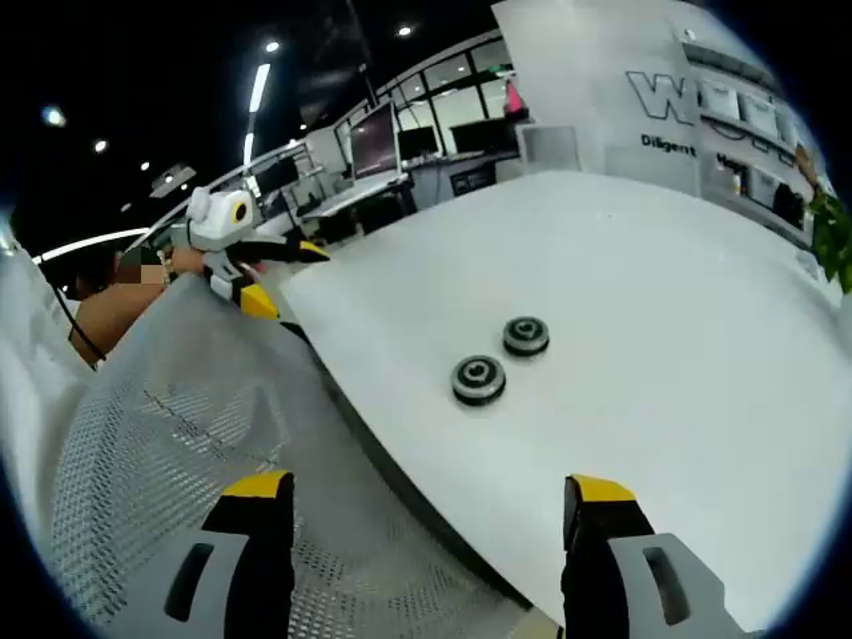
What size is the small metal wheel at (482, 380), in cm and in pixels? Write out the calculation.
Actual size: about 4.2 cm
Edge pixels: (451, 380), (505, 380)
Size in pixels = 505 - 451 = 54 px
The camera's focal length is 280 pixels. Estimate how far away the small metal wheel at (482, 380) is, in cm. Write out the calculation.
Distance = focal length * actual size / size in pixels = 280 * 4.2 / 54 = 21.8 cm
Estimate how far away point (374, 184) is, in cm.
68.6
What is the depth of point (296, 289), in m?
0.57
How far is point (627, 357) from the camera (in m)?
0.20
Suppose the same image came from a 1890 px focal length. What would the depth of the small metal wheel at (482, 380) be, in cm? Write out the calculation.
Distance = focal length * actual size / size in pixels = 1890 * 4.2 / 54 = 147.0 cm
